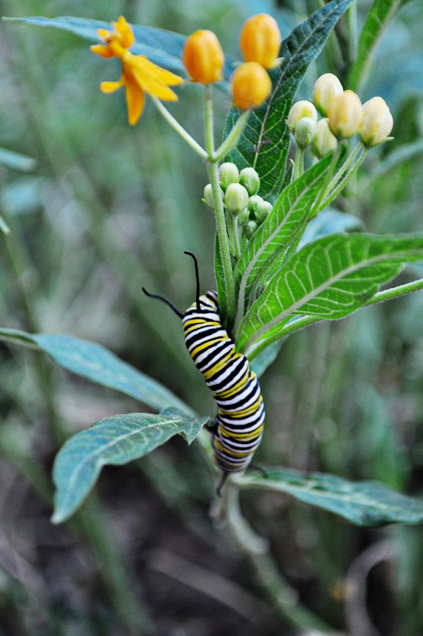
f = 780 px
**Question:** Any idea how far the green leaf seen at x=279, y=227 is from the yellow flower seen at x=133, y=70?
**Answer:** 45 mm.

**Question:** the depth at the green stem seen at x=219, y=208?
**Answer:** 162 mm.

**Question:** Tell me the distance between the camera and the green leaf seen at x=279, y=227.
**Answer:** 165 mm.

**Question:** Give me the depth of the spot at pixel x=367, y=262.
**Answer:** 152 mm.

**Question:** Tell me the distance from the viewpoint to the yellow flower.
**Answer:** 166 mm.

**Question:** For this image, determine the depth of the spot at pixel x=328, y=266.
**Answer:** 157 mm.

